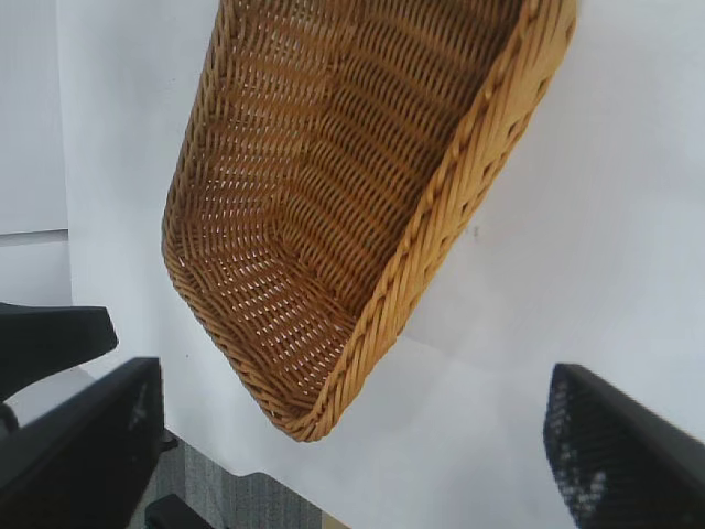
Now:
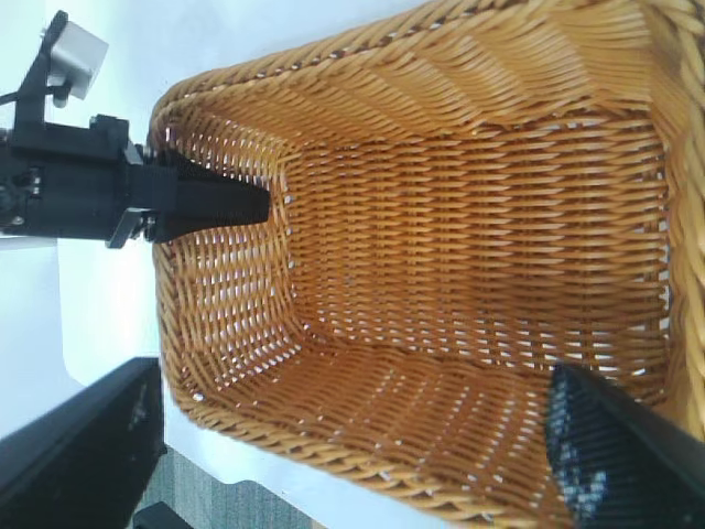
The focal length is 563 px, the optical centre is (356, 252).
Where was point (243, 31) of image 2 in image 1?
hidden
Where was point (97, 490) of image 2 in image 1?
on the gripper
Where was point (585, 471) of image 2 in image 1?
on the gripper
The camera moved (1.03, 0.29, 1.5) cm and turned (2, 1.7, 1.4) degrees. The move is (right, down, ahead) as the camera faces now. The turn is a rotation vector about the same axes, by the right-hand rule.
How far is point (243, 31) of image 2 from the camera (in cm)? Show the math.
In image 1: hidden, so can't triangulate
Estimated depth ≈ 37.8 cm
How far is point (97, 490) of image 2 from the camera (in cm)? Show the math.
In image 1: it moves with the camera, so can't triangulate
Estimated depth ≈ 8.9 cm
